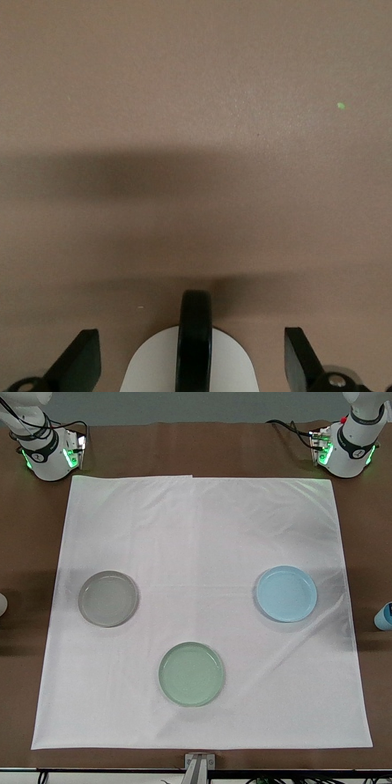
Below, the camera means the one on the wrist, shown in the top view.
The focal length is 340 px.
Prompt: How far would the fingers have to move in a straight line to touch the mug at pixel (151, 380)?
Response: Approximately 1.7 inches

